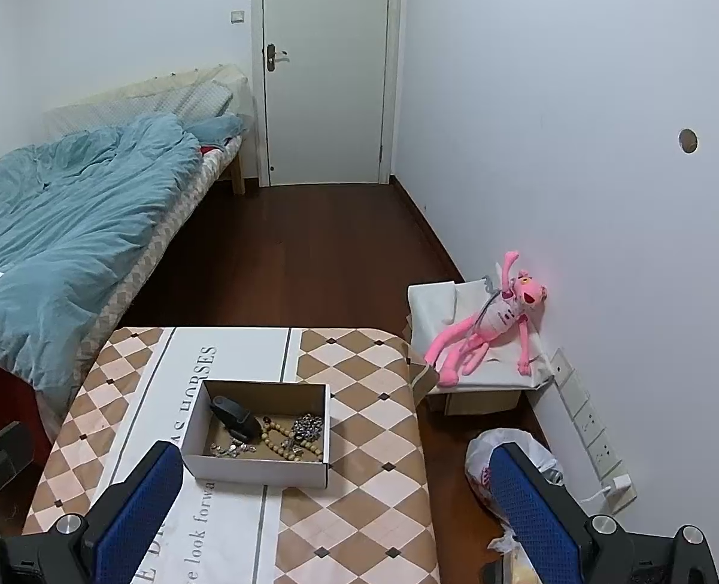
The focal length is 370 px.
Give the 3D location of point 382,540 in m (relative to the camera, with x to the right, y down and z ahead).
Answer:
(0.032, 0.288, 0.362)

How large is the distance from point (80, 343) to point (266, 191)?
207.2 cm

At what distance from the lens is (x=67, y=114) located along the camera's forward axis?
1774 mm

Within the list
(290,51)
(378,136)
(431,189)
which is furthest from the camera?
(378,136)

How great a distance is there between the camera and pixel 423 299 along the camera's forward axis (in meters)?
1.17

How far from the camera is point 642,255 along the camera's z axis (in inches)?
22.56

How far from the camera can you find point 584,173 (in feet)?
2.39

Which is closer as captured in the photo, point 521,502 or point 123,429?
point 521,502

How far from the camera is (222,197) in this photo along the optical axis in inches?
93.74

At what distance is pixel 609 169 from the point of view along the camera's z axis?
2.107 ft

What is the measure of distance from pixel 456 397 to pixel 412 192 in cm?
154.7

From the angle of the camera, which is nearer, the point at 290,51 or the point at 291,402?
the point at 291,402

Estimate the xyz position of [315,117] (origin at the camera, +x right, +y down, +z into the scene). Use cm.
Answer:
(-27.8, -119.2, 230.0)

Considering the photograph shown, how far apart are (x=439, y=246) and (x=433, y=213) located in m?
0.19

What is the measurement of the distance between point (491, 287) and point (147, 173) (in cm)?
119.7

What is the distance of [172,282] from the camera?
153.9 cm

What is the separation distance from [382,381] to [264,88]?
7.396 ft

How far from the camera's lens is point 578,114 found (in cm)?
70.9

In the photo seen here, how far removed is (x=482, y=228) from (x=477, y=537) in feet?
3.36

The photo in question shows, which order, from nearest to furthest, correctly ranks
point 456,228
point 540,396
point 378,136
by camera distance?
point 540,396, point 456,228, point 378,136

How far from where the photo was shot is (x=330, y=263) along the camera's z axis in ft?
5.65

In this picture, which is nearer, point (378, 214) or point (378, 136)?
point (378, 214)

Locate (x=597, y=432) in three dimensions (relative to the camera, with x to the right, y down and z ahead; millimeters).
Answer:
(557, 299, 677)
